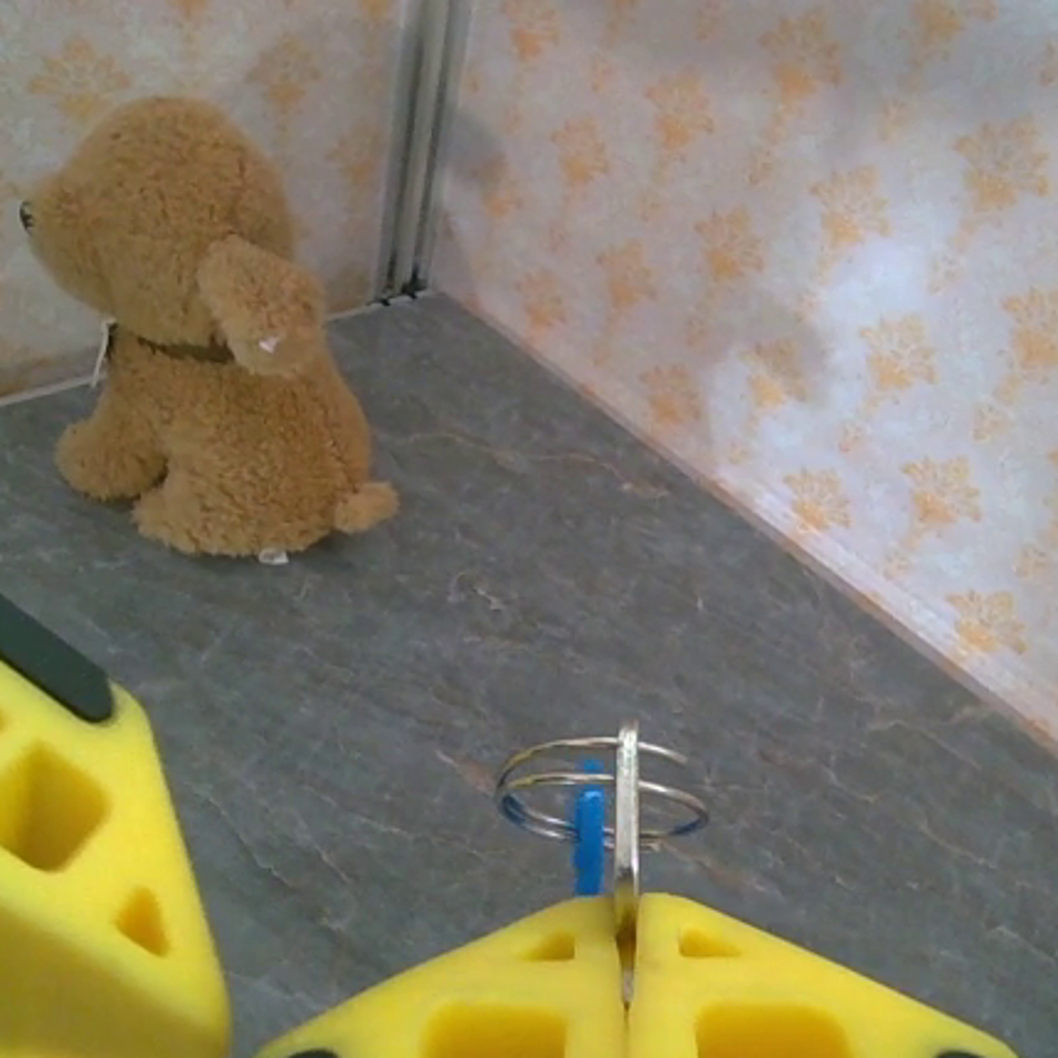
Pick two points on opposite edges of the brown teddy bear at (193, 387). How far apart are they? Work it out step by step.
Physical size ≈ 22.1 cm
Endpoints: (98, 124), (253, 553)
Size in pixels = √((253 − 98)² + (553 − 124)²) = 456 px
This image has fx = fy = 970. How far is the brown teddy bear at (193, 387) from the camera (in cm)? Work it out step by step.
Distance from the camera = focal length × physical size ÷ size in pixels = 970 × 22.1 ÷ 456 = 47.0 cm
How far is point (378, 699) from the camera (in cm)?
51.2
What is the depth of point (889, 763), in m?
0.58
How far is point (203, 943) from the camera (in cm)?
9.4
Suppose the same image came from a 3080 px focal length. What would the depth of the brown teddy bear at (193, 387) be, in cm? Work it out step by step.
Distance from the camera = focal length × physical size ÷ size in pixels = 3080 × 22.1 ÷ 456 = 149.3 cm
